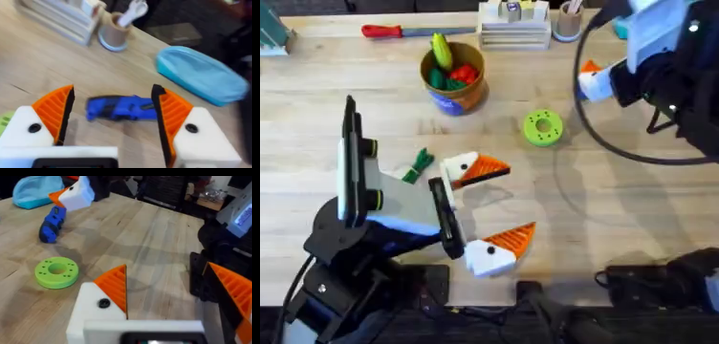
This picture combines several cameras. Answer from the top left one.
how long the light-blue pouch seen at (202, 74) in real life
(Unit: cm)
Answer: Approximately 24.2 centimeters.
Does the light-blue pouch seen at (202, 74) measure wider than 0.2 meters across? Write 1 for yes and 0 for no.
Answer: 0
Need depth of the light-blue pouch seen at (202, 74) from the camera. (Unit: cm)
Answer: 42.9 centimeters from the camera.
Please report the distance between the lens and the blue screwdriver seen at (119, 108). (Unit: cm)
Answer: 33.8 centimeters, roughly.
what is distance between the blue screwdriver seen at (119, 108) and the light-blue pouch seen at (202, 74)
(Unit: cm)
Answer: approx 24.0 centimeters
